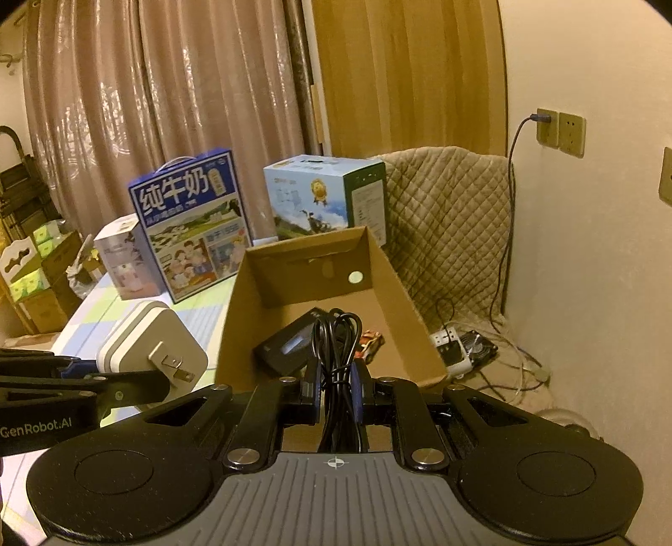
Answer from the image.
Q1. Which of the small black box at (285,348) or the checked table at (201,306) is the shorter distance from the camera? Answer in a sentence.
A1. Looking at the small black box at (285,348) and the checked table at (201,306), the camera sits closer to the small black box.

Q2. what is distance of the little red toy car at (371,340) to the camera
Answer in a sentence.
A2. From the lens, the little red toy car at (371,340) is about 0.465m away.

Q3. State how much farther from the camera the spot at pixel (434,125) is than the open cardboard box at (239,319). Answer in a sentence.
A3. With the open cardboard box at (239,319) set to zero depth, the spot at pixel (434,125) sits at 0.299m.

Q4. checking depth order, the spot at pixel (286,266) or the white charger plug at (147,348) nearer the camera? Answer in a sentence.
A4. Between the spot at pixel (286,266) and the white charger plug at (147,348), the one closer to the camera is the white charger plug at (147,348).

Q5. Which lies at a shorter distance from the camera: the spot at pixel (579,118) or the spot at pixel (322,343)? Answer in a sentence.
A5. In the comparison between the spot at pixel (579,118) and the spot at pixel (322,343), the closer to the camera is the spot at pixel (322,343).

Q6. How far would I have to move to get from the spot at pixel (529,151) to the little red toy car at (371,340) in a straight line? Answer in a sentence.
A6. The actual distance between the spot at pixel (529,151) and the little red toy car at (371,340) is close to 0.659m.

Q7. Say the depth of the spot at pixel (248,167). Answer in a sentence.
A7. From the viewpoint of this photo, the spot at pixel (248,167) is 1.536m away.

